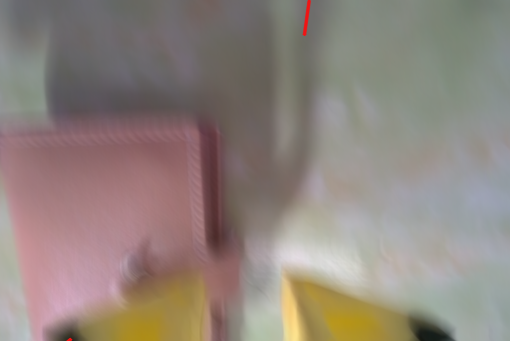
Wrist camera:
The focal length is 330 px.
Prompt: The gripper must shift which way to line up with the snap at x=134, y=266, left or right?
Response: left

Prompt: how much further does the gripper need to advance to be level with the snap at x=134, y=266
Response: 1.9 centimetres

